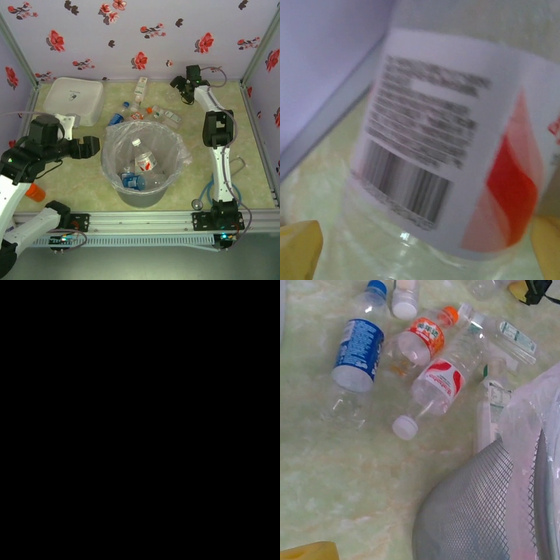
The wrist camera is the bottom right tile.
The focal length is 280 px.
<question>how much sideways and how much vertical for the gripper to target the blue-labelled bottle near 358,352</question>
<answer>Just 0.127 m to the left and 0.010 m up.</answer>
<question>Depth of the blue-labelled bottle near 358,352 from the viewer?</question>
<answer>0.350 m, roughly.</answer>
